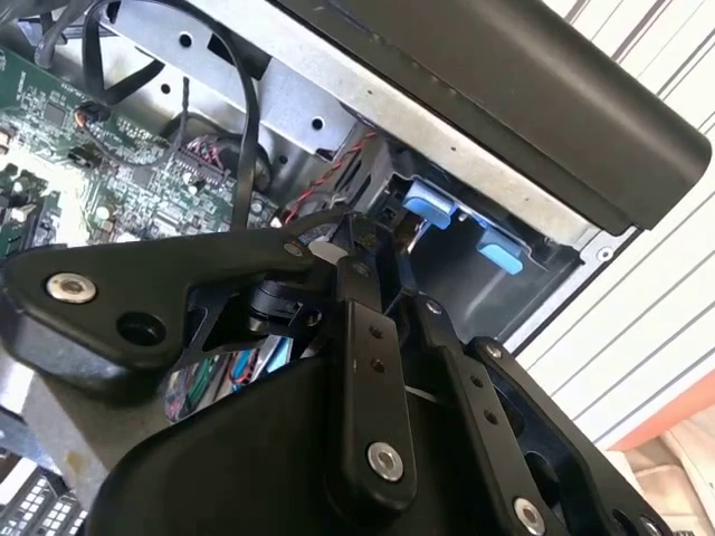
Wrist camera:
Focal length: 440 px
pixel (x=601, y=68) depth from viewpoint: 0.118 m
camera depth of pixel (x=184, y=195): 0.288 m
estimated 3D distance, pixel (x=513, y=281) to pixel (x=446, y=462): 0.118 m
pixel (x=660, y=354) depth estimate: 0.372 m
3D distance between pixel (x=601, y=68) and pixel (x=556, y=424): 0.094 m
